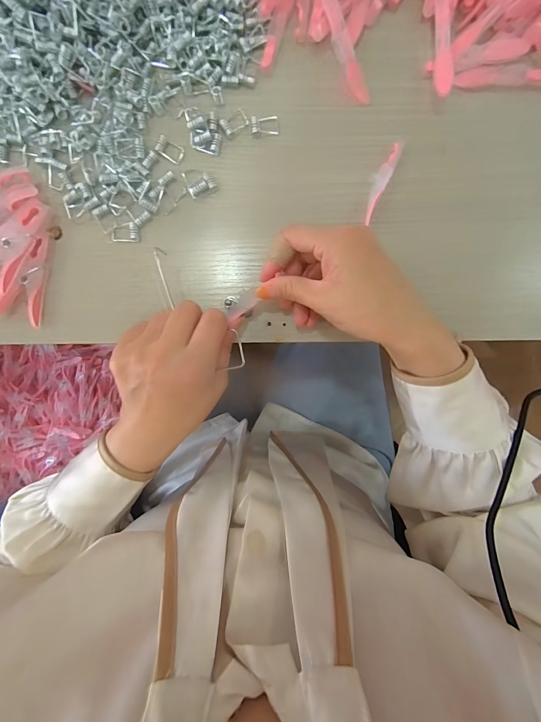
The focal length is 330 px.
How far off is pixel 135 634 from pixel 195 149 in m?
0.344

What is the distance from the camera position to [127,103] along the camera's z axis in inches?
10.66

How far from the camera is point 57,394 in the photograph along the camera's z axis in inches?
28.90

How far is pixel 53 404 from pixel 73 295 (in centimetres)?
56.9

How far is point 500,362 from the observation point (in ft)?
3.402

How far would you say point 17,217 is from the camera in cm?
26.4

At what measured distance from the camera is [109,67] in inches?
10.41

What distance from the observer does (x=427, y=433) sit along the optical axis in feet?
0.904

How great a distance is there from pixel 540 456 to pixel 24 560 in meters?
0.417

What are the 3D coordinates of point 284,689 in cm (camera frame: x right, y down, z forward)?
(0.7, 16.0, 16.1)

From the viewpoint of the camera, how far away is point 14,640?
0.176 metres

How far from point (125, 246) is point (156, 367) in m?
0.125

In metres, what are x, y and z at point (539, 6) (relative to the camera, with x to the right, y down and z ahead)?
(0.213, -0.280, 0.261)

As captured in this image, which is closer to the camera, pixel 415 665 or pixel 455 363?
pixel 415 665

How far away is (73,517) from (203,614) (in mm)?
160

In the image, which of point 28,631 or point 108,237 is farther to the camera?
point 108,237

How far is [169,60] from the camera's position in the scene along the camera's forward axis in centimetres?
26.6

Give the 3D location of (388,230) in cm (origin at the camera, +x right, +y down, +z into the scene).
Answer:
(10.3, -11.4, 28.9)

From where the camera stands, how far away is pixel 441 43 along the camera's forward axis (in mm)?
267

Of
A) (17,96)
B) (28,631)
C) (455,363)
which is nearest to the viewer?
(28,631)

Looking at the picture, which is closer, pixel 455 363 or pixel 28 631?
pixel 28 631

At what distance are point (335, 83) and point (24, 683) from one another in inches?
17.82

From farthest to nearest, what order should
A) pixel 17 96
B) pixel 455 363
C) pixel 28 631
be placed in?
pixel 17 96, pixel 455 363, pixel 28 631
